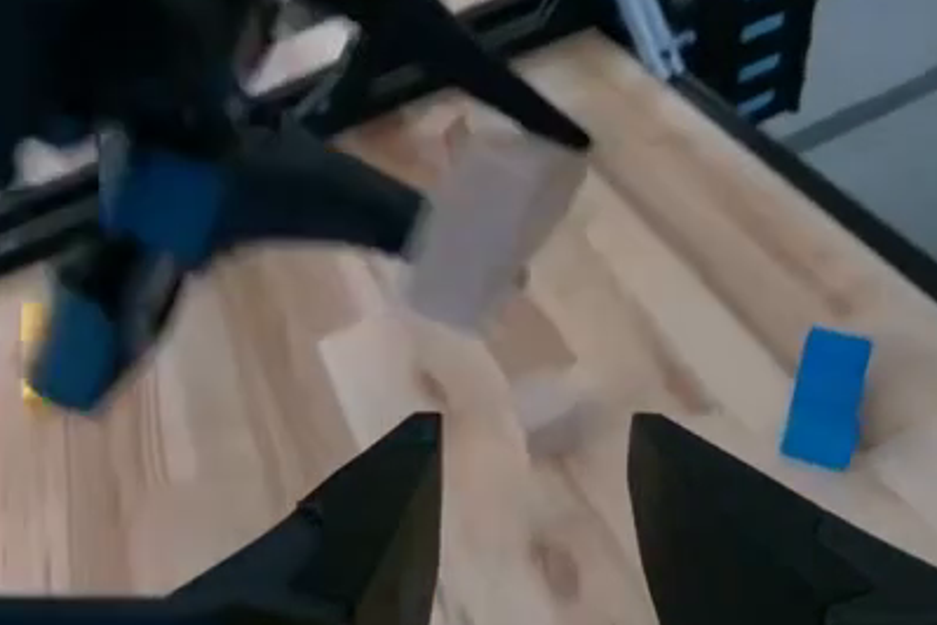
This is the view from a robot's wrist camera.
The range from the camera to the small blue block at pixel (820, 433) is 356 millimetres.
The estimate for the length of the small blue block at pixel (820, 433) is 65 millimetres.
